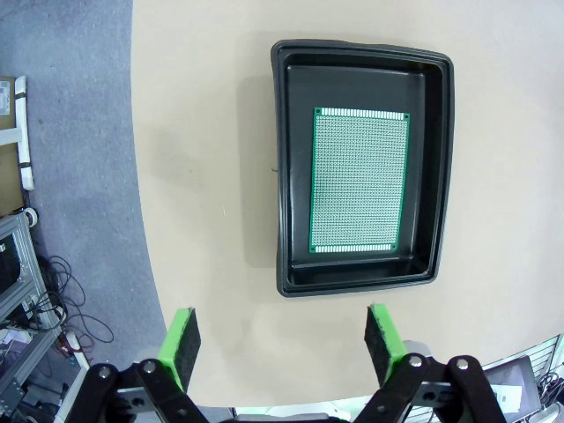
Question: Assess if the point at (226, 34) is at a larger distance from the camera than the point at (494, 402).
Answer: yes

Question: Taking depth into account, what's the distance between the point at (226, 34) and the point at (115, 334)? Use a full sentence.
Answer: distance from the point at (226, 34) to the point at (115, 334) is roughly 148.2cm

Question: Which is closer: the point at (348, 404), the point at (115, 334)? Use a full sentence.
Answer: Of the point at (348, 404) and the point at (115, 334), nearest the camera position is the point at (348, 404).

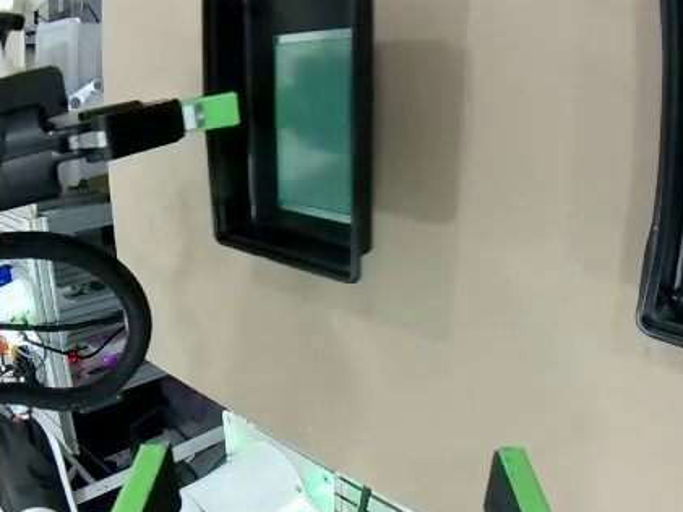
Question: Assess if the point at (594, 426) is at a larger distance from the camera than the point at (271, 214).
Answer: no

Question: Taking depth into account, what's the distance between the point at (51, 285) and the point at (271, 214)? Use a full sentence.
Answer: distance from the point at (51, 285) to the point at (271, 214) is roughly 134.4cm

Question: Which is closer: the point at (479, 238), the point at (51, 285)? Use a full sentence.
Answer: Of the point at (479, 238) and the point at (51, 285), nearest the camera position is the point at (479, 238).

